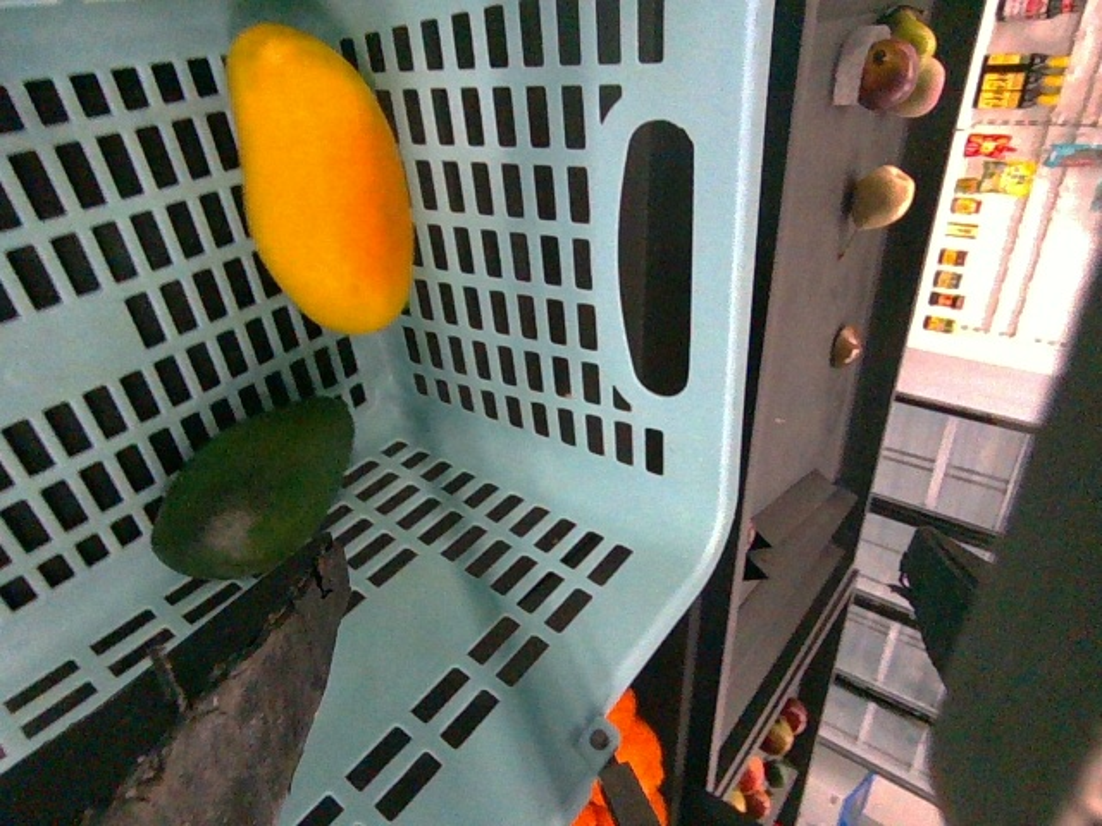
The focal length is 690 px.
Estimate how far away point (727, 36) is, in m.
0.210
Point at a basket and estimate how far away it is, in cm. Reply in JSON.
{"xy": [529, 517], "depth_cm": 32.9}
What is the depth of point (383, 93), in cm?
28.2
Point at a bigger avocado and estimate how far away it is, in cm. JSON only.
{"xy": [250, 498], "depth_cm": 27.0}
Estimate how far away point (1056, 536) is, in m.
0.073
